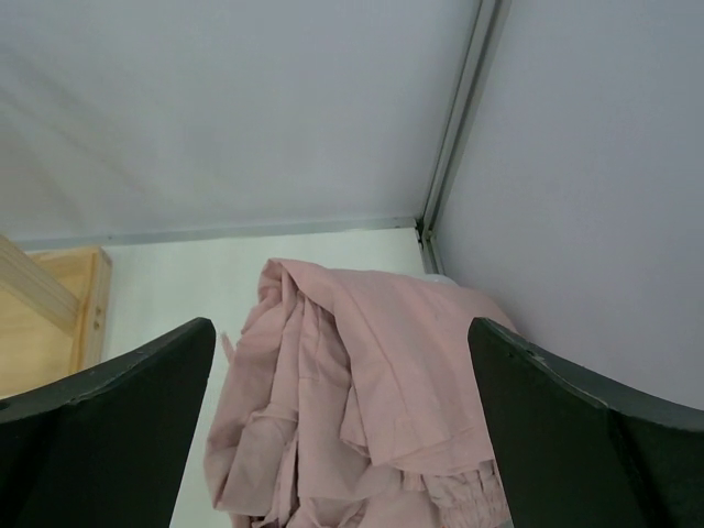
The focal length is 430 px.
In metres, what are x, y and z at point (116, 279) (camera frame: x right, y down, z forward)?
(-0.381, 0.020, 0.692)

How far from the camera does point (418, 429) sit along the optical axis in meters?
0.339

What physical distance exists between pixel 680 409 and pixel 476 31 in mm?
540

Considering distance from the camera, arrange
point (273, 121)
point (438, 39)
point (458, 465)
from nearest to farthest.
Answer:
point (458, 465), point (438, 39), point (273, 121)

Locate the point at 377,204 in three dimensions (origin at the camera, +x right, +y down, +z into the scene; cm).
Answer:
(4.6, -11.3, 76.9)

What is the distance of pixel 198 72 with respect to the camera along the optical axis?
1.729 feet

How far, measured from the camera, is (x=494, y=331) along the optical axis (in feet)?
0.417

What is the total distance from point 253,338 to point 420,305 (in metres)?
0.167

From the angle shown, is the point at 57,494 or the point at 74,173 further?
the point at 74,173

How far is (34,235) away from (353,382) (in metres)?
0.668

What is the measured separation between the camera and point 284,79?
0.550 meters

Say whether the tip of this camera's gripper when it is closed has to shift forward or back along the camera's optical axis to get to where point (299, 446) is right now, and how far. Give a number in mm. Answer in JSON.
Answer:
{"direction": "forward", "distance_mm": 185}

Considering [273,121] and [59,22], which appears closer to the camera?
[59,22]

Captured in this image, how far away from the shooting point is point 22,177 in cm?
62.9

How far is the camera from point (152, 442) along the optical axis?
0.102 meters

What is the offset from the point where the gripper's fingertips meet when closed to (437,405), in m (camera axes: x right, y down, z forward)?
(0.074, 0.092, 0.203)

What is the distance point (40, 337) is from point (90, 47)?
41.0 cm

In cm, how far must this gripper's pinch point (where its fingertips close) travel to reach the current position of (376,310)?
24.0

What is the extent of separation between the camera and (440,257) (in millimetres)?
773

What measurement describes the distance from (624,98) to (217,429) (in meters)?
0.409

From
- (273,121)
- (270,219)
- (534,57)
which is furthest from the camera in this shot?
(270,219)

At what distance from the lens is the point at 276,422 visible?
34.5 cm

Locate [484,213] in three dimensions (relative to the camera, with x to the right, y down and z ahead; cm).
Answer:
(18.2, -7.4, 59.1)

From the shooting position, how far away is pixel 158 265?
2.330 feet

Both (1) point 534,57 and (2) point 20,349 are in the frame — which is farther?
(2) point 20,349

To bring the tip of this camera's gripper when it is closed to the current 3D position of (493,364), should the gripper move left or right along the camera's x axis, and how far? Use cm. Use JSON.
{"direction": "right", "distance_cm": 4.5}

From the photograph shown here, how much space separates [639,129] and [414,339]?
242 millimetres
